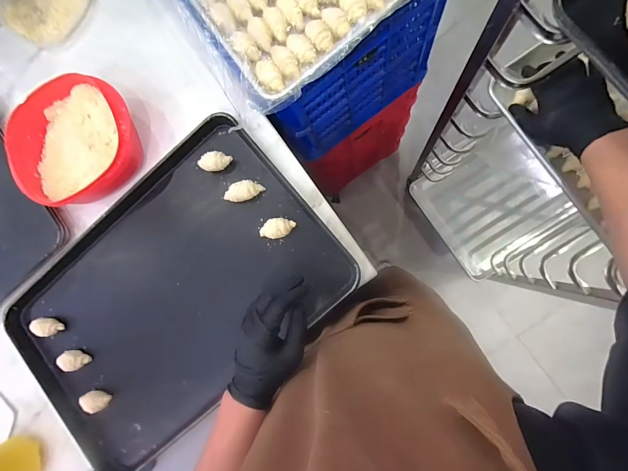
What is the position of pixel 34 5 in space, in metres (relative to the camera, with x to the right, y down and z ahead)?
(-0.590, -0.487, 0.702)

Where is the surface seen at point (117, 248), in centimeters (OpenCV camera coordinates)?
(-38.7, 2.4, 65.5)

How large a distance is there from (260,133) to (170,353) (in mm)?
473

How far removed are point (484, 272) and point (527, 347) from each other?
0.497 metres

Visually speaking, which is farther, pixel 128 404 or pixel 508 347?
pixel 508 347

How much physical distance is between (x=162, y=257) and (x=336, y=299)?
361 millimetres

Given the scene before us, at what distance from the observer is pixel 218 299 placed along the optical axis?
0.676 metres

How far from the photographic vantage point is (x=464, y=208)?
1185 mm

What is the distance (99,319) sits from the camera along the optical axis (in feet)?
2.242

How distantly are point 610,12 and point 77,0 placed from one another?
0.878 m

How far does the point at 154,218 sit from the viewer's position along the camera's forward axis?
646 mm

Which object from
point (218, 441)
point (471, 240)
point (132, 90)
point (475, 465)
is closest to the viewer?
point (475, 465)

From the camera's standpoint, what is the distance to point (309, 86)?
23.34 inches

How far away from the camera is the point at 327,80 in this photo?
60.1 centimetres

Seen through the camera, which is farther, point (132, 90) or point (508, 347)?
point (508, 347)

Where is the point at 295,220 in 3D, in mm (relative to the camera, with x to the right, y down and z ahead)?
(-32, -27, 586)

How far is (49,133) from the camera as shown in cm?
64.2

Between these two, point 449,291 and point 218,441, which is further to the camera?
point 449,291

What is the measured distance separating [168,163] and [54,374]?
473 millimetres

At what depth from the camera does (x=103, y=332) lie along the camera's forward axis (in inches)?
26.86

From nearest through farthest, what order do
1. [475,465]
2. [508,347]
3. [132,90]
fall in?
[475,465], [132,90], [508,347]

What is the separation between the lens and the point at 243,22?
53.2 centimetres

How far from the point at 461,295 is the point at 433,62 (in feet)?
3.185
